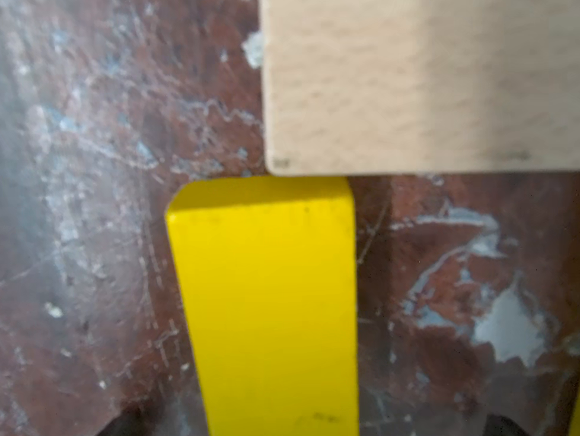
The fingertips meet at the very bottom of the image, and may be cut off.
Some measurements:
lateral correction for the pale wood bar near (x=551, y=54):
3.3 centimetres to the right
